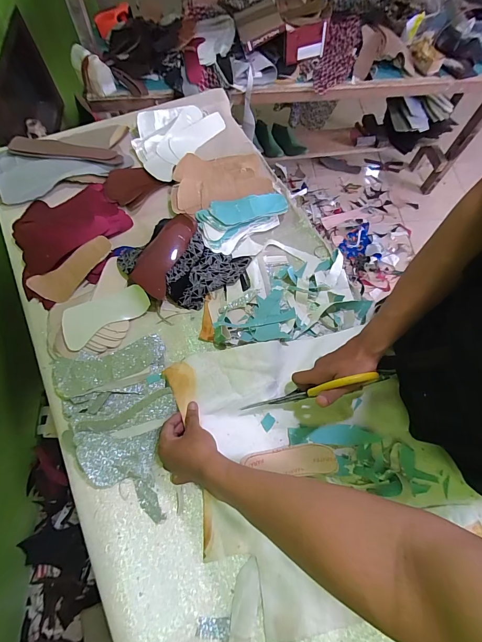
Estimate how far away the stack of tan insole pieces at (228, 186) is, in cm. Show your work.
Edge pixels: (170, 201), (269, 171)
Actual span ≈ 23.3 cm
Span in the image = √((269 − 170)² + (201 − 171)²) = 103 px
Focal length ≈ 320 px
Depth = focal length × actual span ÷ span in the image = 320 × 23.3 ÷ 103 = 72.4 cm
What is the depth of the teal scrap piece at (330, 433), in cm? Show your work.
Edge pixels: (288, 437), (383, 437)
Actual span ≈ 15.7 cm
Span in the image = 383 − 288 = 95 px
Depth = focal length × actual span ÷ span in the image = 320 × 15.7 ÷ 95 = 52.9 cm
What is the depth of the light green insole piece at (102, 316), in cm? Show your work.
Edge pixels: (63, 338), (145, 292)
Actual span ≈ 17.2 cm
Span in the image = √((145 − 63)² + (338 − 292)²) = 94 px
Depth = focal length × actual span ÷ span in the image = 320 × 17.2 ÷ 94 = 58.6 cm
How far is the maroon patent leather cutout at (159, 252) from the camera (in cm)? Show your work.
Edge pixels: (184, 214), (148, 295)
Actual span ≈ 17.7 cm
Span in the image = √((184 − 148)² + (295 − 214)²) = 89 px
Depth = focal length × actual span ÷ span in the image = 320 × 17.7 ÷ 89 = 63.6 cm
